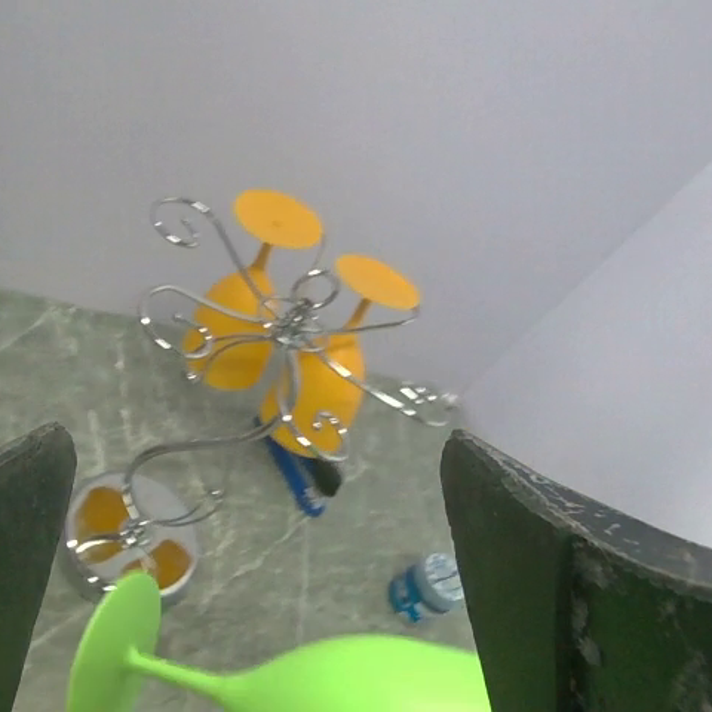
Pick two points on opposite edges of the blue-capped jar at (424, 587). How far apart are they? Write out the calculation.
Real size ≈ 6.1 cm
Edge pixels: (417, 564), (434, 616)
Apparent size = √((434 - 417)² + (616 - 564)²) = 55 px
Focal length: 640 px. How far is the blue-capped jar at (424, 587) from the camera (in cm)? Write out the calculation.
Depth = focal length × real size / apparent size = 640 × 6.1 / 55 = 71.0 cm
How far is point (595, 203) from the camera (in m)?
0.89
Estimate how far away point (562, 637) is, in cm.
8.4
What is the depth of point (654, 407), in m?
0.88
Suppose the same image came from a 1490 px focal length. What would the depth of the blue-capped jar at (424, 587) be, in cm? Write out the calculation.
Depth = focal length × real size / apparent size = 1490 × 6.1 / 55 = 165.3 cm
